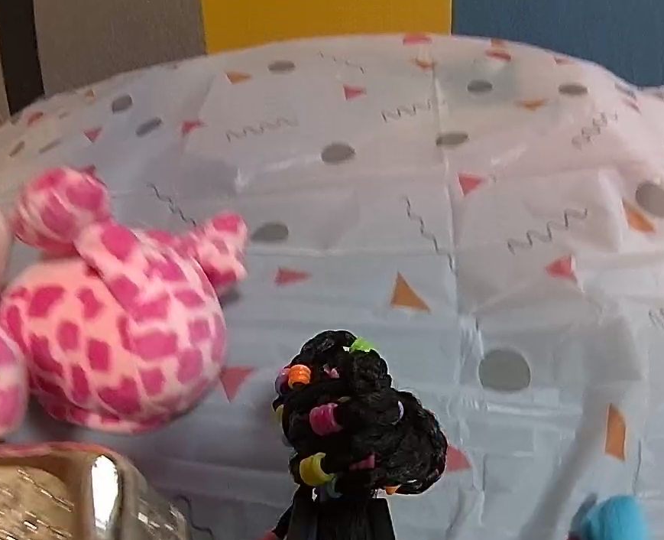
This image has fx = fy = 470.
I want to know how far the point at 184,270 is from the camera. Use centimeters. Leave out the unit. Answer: 22
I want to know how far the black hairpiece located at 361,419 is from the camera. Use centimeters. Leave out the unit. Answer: 11
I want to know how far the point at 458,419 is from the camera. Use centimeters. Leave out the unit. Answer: 23
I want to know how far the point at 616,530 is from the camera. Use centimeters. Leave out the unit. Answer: 15
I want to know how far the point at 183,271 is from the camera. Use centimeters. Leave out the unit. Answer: 22
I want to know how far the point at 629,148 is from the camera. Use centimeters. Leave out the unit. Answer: 33
